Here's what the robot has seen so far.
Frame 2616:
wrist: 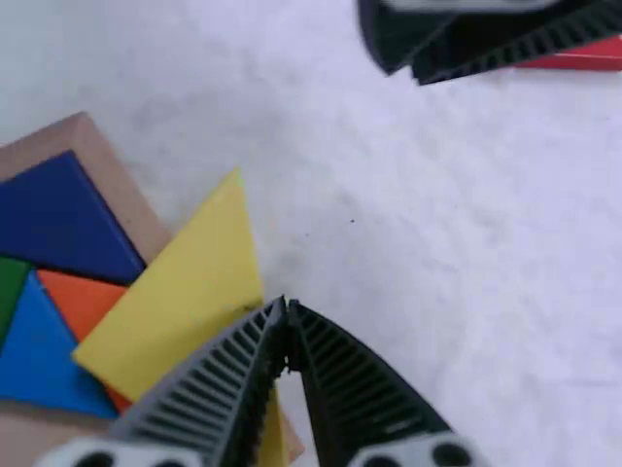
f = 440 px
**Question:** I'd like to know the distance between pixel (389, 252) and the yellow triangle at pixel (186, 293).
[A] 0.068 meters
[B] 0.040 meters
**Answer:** [A] 0.068 meters

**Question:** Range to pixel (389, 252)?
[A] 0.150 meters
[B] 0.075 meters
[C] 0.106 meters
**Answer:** [A] 0.150 meters

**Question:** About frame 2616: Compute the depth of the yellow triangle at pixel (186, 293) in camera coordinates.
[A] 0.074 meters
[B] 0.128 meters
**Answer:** [B] 0.128 meters

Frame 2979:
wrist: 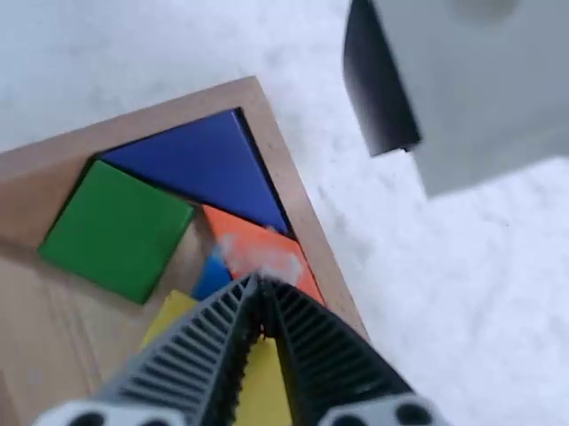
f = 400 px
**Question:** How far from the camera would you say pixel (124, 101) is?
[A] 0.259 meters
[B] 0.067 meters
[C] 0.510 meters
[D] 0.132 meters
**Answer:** [D] 0.132 meters

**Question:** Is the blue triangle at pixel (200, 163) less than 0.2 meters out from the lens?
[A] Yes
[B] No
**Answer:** [A] Yes

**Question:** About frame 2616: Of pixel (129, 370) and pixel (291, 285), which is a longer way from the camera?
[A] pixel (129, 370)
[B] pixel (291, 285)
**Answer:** [B] pixel (291, 285)

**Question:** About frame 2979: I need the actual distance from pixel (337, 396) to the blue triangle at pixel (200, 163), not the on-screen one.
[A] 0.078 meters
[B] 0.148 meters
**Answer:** [A] 0.078 meters

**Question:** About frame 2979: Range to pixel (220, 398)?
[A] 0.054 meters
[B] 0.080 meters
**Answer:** [B] 0.080 meters

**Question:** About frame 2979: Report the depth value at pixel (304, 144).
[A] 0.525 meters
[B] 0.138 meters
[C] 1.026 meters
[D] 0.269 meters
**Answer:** [B] 0.138 meters

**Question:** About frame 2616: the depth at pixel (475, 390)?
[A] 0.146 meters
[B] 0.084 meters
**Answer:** [A] 0.146 meters

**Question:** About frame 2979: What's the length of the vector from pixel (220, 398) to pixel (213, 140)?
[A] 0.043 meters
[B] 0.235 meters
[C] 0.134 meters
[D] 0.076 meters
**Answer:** [D] 0.076 meters

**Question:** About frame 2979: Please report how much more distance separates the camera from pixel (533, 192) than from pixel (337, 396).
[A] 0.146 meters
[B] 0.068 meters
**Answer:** [B] 0.068 meters

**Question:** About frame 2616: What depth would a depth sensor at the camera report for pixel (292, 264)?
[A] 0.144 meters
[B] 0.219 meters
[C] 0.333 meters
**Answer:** [A] 0.144 meters

